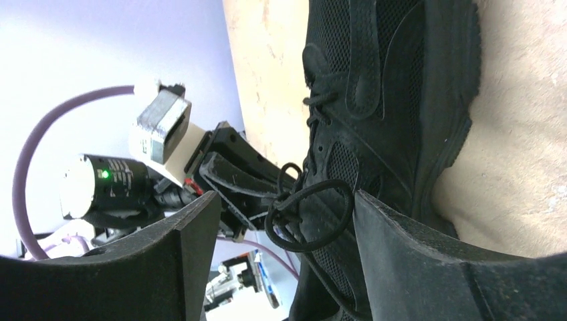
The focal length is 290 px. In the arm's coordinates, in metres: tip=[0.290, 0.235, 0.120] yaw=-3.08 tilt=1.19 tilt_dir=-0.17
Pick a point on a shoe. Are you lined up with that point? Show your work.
Shoe: at (392, 49)
Where the gripper would land if lowered straight down: (338, 179)
Gap right in the image ≈ -0.004 m
Gap up in the image ≈ 0.065 m
Image right, in the arm's axes = (cos(yaw), sin(yaw)) = (cos(-3.08), sin(-3.08)) = (-0.998, -0.062)
Image up, in the arm's axes = (-sin(yaw), cos(yaw)) = (0.062, -0.998)
Move = gap right × image right + gap up × image up = -0.004 × (-0.998, -0.062) + 0.065 × (0.062, -0.998) = (0.008, -0.065) m
New position = tip + move = (0.290, 0.235) + (0.008, -0.065) = (0.298, 0.170) m
Length of the move = √(0.008² + (-0.065)²) = 0.065 m
Lined up (within 0.02 m)? 0.065 ≥ 0.02, so no
